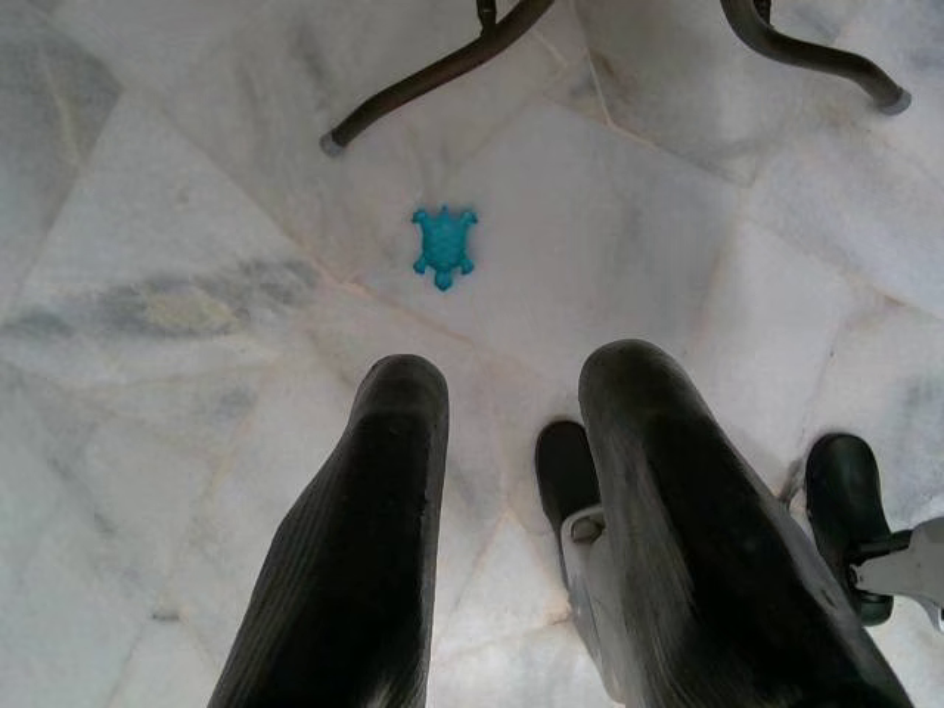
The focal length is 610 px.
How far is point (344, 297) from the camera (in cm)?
67.7
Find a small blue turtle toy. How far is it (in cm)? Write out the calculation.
Pixel: (444, 229)
Endpoints: (444, 207), (444, 289)
Span in pixels = 289 - 207 = 82 px
Real span ≈ 9.0 cm
Distance from the camera = focal length · real span / span in pixels = 610 · 9.0 / 82 = 67.0 cm
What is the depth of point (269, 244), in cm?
68.6
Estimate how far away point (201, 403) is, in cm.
68.4
